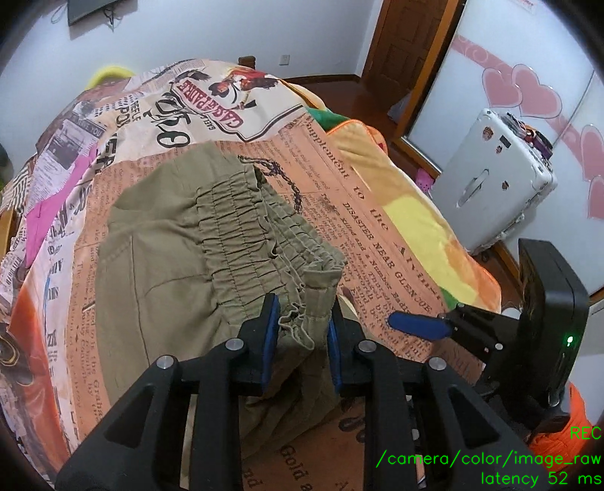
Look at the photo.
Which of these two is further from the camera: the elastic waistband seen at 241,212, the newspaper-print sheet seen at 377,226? I'd go with the newspaper-print sheet.
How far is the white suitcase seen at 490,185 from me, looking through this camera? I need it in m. Approximately 0.622 metres.
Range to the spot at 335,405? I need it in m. Around 0.112 metres.
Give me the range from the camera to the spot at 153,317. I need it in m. Looks like 0.134 metres.
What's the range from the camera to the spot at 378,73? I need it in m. 1.656 metres, roughly.
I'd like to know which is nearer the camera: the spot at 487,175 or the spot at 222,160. The spot at 222,160 is in front.
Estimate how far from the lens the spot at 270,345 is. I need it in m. 0.081 metres, roughly.
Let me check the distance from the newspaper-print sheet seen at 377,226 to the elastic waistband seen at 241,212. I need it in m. Roughly 0.177 metres in a straight line.
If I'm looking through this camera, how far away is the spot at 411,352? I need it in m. It's roughly 0.168 metres from the lens.
